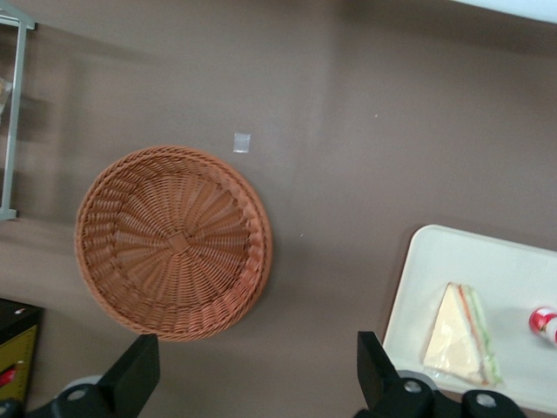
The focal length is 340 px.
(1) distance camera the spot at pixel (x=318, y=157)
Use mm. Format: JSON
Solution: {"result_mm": 538}
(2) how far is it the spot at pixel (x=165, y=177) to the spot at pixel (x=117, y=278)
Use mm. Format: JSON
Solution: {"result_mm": 181}
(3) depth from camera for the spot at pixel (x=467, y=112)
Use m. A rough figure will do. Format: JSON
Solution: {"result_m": 0.53}
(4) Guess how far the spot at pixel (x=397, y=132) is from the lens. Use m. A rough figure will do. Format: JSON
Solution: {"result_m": 0.53}
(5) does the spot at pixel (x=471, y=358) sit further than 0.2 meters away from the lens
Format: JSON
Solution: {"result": true}
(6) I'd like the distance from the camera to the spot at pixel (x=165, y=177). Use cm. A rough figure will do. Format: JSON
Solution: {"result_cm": 53}
